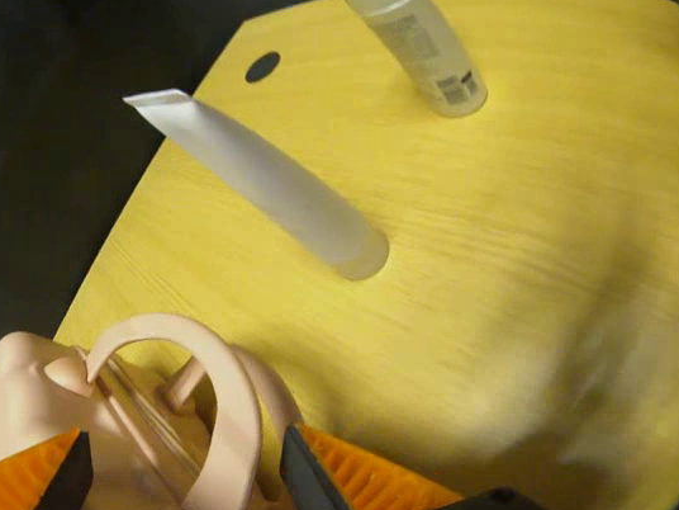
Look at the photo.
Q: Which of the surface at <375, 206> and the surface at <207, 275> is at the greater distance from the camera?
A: The surface at <207, 275>
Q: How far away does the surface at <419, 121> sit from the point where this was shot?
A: Roughly 27.7cm
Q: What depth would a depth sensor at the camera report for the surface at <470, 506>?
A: Roughly 7.9cm
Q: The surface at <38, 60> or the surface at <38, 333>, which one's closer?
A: The surface at <38, 60>
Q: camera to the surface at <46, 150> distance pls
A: Roughly 36.3cm
